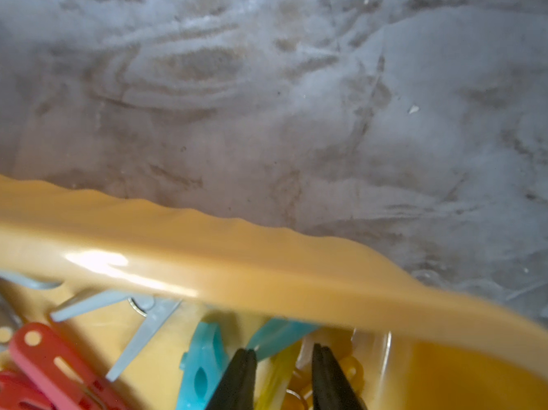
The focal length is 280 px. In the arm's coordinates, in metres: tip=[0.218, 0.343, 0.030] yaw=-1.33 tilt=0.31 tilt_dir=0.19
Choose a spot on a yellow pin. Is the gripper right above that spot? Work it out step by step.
Yellow pin: pixel (275, 389)
Going straight down, the gripper lands at: (286, 353)
Offset right in the picture ≈ -0.004 m
Offset up in the picture ≈ -0.011 m
Picture right, in the arm's axes = (cos(yaw), sin(yaw)) = (cos(-1.33), sin(-1.33)) = (0.238, -0.971)
Picture up, in the arm's axes = (-sin(yaw), cos(yaw)) = (0.971, 0.238)
Move = offset right * picture right + offset up * picture up = -0.004 * (0.238, -0.971) + (-0.011) * (0.971, 0.238) = (-0.012, 0.001) m
Goal = tip + move = (0.218, 0.343) + (-0.012, 0.001) = (0.206, 0.344) m
Length of the move = sqrt((-0.012)^2 + 0.001^2) = 0.012 m
Lined up (within 0.02 m)? 0.012 < 0.02, so yes
